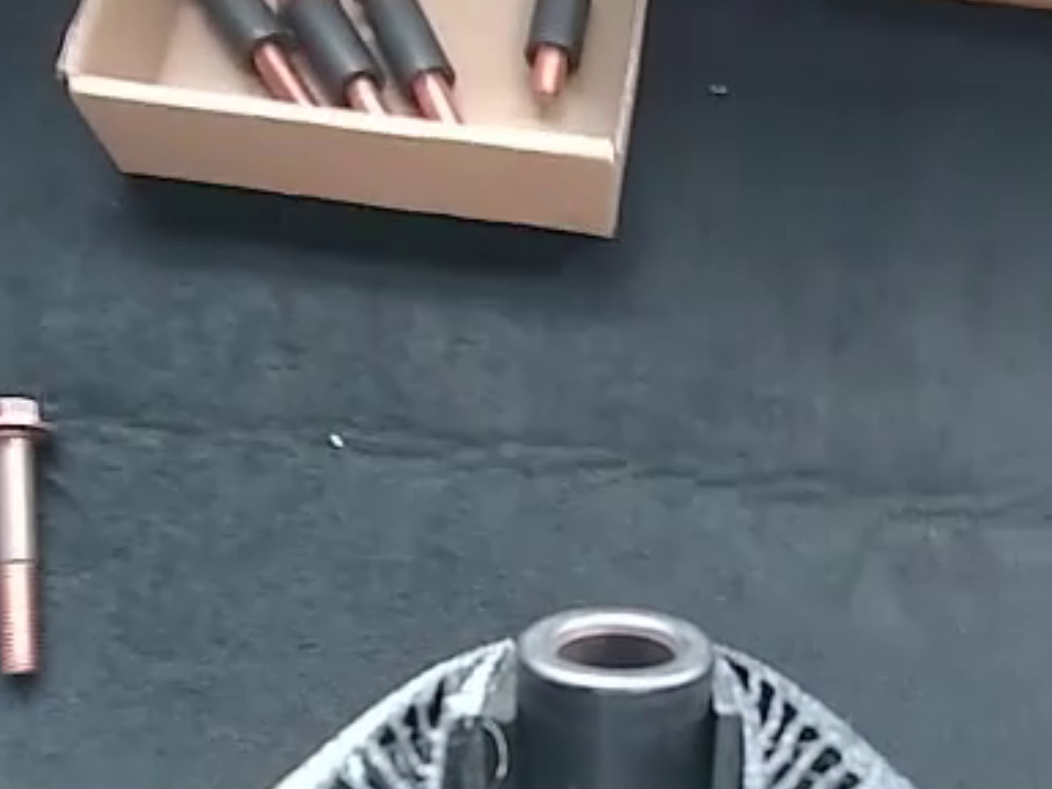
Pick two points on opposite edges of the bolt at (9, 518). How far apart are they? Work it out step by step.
Real size ≈ 7.7 cm
Endpoints: (9, 395), (9, 675)
Size in the image = 675 - 395 = 280 px
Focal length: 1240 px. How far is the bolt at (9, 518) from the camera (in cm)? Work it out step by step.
Depth = focal length * real size / size in the image = 1240 * 7.7 / 280 = 34.1 cm
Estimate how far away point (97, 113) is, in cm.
35.9
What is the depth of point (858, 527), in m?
0.361
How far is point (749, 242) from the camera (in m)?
0.399
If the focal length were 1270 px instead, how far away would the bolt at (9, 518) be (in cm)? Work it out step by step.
Depth = focal length * real size / size in the image = 1270 * 7.7 / 280 = 34.9 cm
